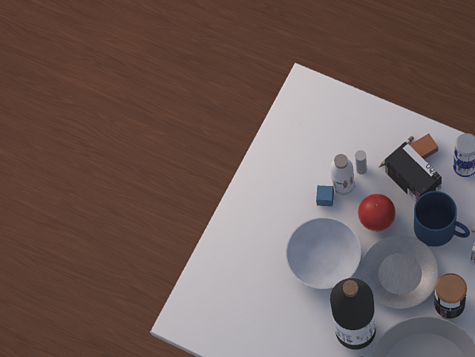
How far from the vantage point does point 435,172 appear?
315.9 cm

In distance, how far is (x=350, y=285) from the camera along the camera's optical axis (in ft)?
9.334

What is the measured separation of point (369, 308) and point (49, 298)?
4.663 ft

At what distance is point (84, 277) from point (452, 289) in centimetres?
138.8

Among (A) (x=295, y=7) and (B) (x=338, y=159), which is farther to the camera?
(A) (x=295, y=7)

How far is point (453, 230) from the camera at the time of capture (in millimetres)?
3155

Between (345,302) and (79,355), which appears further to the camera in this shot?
(79,355)

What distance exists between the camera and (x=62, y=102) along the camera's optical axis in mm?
4298

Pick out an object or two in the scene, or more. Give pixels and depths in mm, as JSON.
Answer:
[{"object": "cube", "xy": [324, 195], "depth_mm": 3214}, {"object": "can", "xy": [450, 295], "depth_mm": 3010}]

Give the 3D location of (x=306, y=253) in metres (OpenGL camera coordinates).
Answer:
(0.154, -0.166, -3.202)

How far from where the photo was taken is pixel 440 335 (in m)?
3.100

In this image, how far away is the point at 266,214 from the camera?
128.02 inches

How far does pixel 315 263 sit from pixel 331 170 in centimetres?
21.0

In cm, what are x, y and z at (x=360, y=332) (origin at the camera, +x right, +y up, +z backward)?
(25.5, -31.8, -299.2)

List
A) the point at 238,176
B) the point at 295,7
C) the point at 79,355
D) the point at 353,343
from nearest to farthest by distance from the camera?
the point at 353,343, the point at 238,176, the point at 79,355, the point at 295,7

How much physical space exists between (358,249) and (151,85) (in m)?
1.319

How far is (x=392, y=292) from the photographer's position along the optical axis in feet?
10.329

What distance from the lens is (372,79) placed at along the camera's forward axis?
13.829 feet
